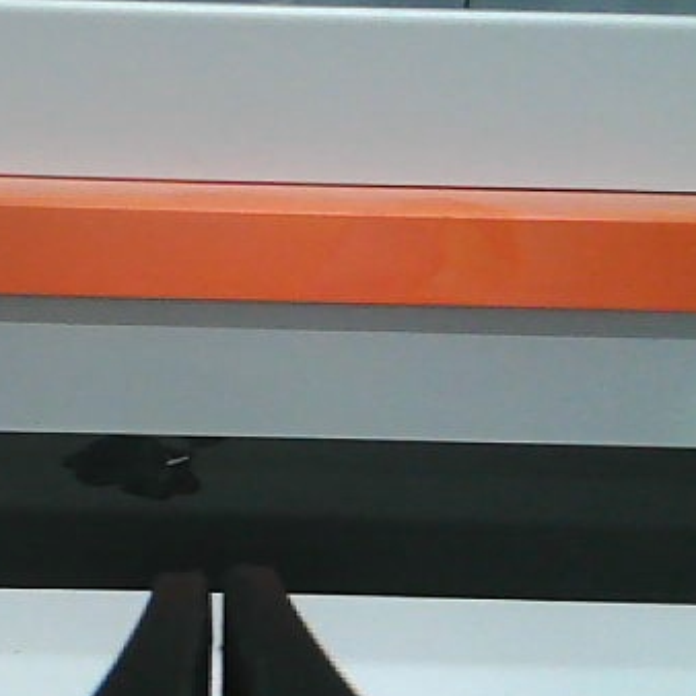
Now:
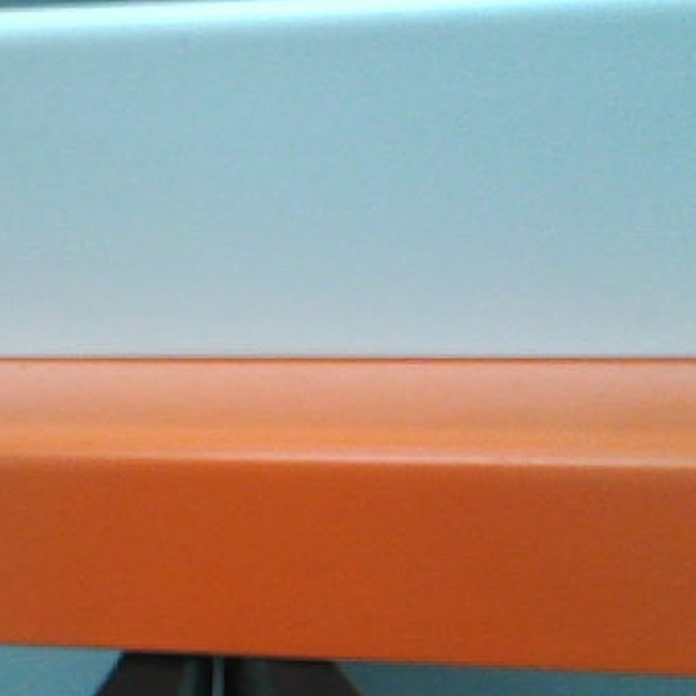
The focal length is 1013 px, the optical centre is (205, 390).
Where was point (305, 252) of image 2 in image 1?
[34, 115]
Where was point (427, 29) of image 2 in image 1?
[84, 15]
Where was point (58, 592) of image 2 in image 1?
out of view
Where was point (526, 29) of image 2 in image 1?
[125, 19]
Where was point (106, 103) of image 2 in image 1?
out of view
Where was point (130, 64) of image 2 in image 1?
out of view
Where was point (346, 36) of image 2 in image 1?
[49, 15]
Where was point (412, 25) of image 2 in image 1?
[77, 13]
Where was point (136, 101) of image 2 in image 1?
out of view
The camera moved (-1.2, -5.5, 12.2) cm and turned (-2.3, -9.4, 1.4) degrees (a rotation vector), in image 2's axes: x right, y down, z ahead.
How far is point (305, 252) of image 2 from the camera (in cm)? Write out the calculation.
Match in image 1: (34, 115)
Lens distortion: small
With the camera's turn undone = (34, 115) rotated by (2.3, 9.4, -1.4) degrees = (194, 77)
Shift in y = 77 − 252 = -175 px
Pixels from centre = 77 − 390 = -313 px
Depth = (focal length × move down − pixels from centre × move ahead) ÷ shift = (1013 × (-5.5) − (-313) × 12.2) ÷ (-175) = (-5571.5 − (-3818.6)) ÷ (-175) = -1752.9 ÷ (-175) = 10.0 cm
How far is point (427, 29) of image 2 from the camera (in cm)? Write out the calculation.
Match in image 1: (84, 15)
Lens distortion: small
With the camera's turn undone = (84, 15) rotated by (2.3, 9.4, -1.4) degrees = (241, -28)
Shift in x = 241 − 427 = -186 px
Pixels from centre = 241 − 205 = 36 px
Depth = (focal length × move right − pixels from centre × move ahead) ÷ shift = (1013 × (-1.2) − 36 × 12.2) ÷ (-186) = (-1215.6 − 439.2) ÷ (-186) = -1654.8 ÷ (-186) = 8.9 cm
